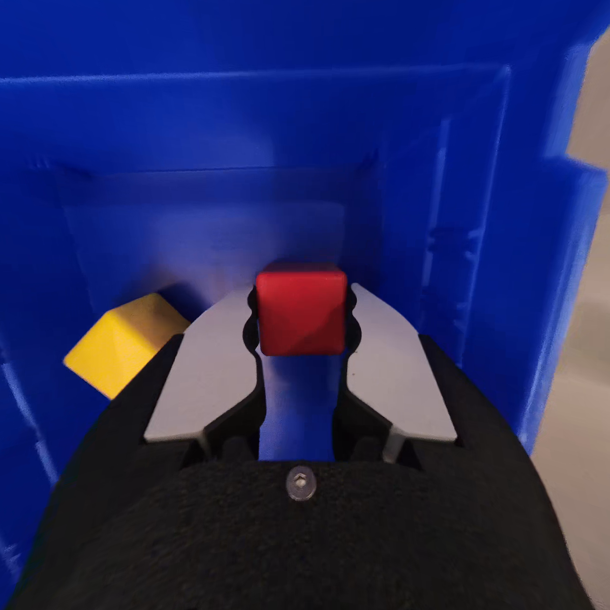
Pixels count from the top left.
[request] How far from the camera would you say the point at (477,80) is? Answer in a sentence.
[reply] The distance from the camera to the point at (477,80) is 2.7 inches.
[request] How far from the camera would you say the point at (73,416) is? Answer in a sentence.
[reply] The distance from the camera to the point at (73,416) is 6.0 inches.
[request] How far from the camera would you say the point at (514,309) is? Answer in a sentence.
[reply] The distance from the camera to the point at (514,309) is 2.7 inches.
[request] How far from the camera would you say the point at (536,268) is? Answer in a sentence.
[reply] The distance from the camera to the point at (536,268) is 2.4 inches.
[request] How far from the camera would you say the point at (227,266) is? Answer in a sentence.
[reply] The distance from the camera to the point at (227,266) is 6.2 inches.
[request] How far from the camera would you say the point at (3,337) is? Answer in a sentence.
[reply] The distance from the camera to the point at (3,337) is 4.7 inches.
